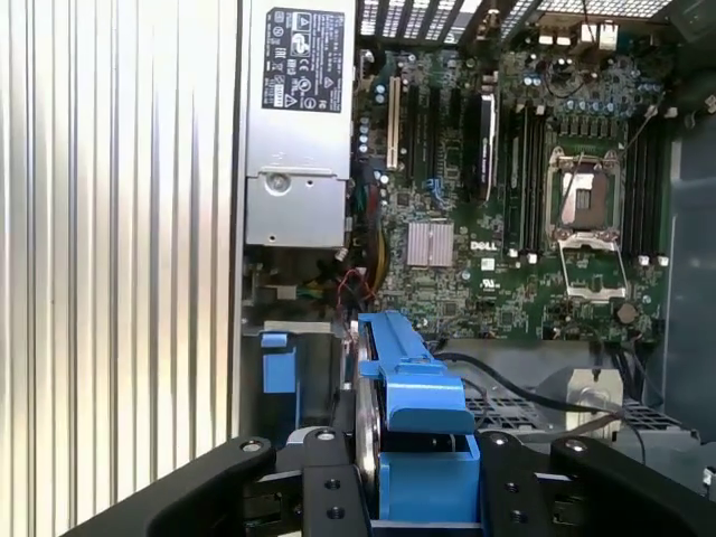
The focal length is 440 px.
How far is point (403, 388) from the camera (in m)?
0.09
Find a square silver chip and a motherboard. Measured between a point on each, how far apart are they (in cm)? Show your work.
Square silver chip: at (429, 237), depth ≈ 42.8 cm
Motherboard: at (520, 168), depth ≈ 43.4 cm
Offset across the image ≈ 11.6 cm
Depth offset = 43.4 - 42.8 = 0.6 cm
Total distance = sqrt(offset across the image^2 + depth offset^2) = sqrt(11.6^2 + 0.6^2) = 11.6 cm
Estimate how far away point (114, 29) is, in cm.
43.4
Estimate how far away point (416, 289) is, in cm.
43.7
